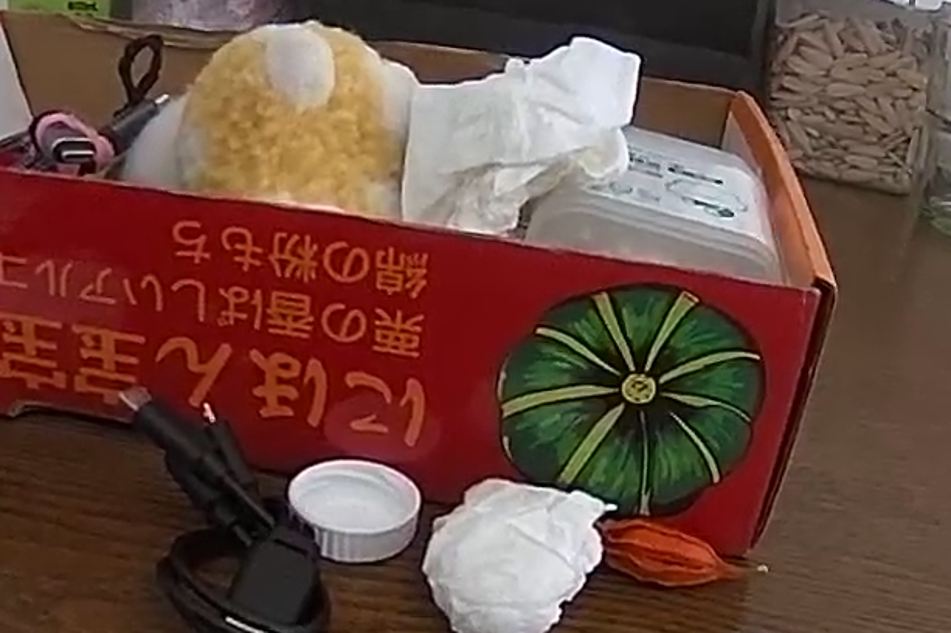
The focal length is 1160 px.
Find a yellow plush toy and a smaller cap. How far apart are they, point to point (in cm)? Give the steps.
Yellow plush toy: pixel (297, 115), depth ~ 28.5 cm
Smaller cap: pixel (365, 508), depth ~ 26.3 cm
Gap in the image plane ~ 9.7 cm
Depth gap = 28.5 - 26.3 = 2.2 cm
Total distance = sqrt(gap in the image plane**2 + depth gap**2) = sqrt(9.7**2 + 2.2**2) = 9.9 cm
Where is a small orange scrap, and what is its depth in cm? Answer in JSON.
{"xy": [649, 549], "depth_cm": 25.3}
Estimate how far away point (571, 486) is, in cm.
26.8
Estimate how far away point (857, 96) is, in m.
0.59
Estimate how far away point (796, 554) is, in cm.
27.2
